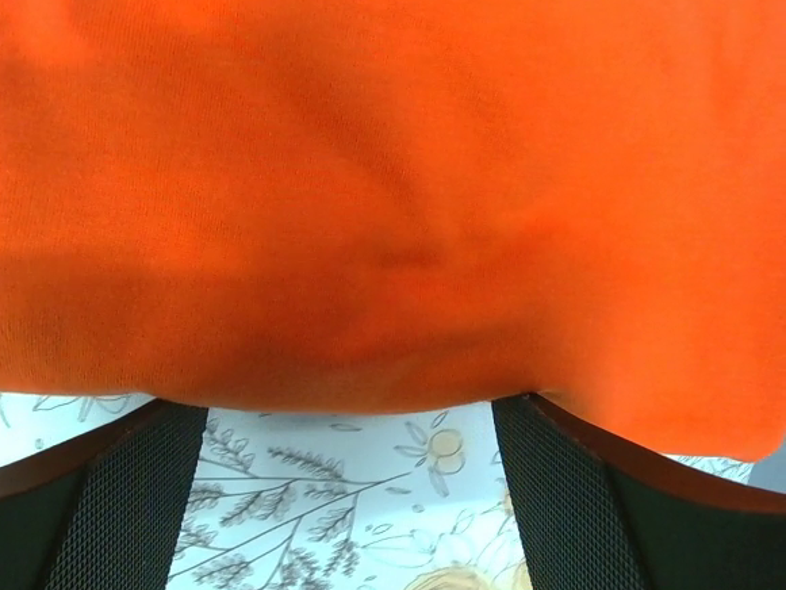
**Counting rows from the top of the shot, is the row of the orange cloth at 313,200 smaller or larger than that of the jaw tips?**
Smaller.

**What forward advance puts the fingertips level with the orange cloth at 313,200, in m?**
0.017 m.

